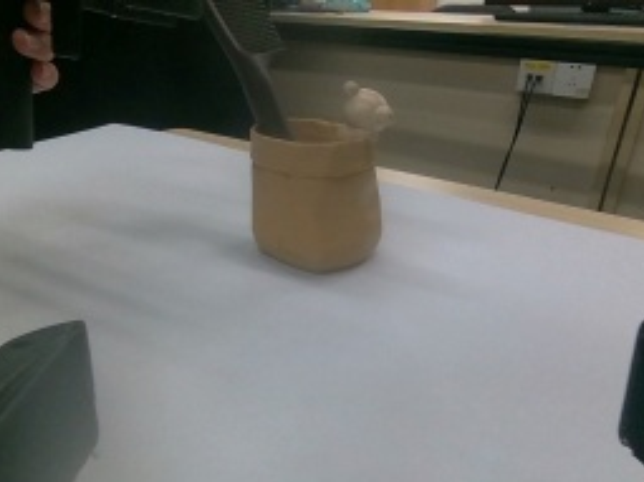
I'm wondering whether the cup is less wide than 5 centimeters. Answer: No
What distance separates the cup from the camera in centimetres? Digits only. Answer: 31.4
